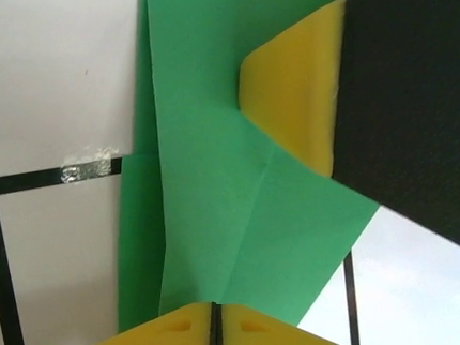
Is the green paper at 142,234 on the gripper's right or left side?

Left.

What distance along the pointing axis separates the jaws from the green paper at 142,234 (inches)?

0.8 in.

